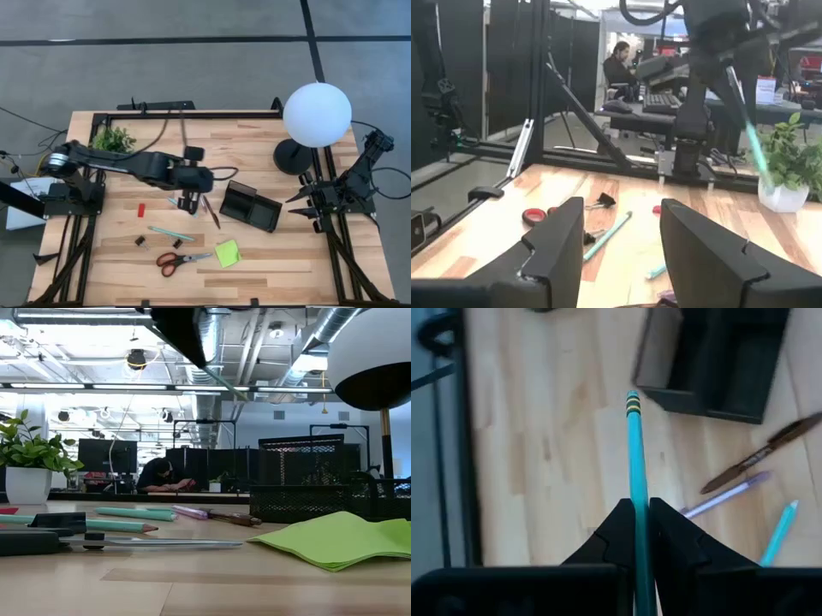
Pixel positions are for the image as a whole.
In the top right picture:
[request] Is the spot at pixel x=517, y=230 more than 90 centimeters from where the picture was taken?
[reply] no
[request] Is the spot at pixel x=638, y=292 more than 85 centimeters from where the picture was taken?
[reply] no
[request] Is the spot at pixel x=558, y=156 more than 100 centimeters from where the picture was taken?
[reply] no
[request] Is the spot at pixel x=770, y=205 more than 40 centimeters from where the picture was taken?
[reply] yes
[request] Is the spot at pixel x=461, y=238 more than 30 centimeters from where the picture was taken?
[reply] yes
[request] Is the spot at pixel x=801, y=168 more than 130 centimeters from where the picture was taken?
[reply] no
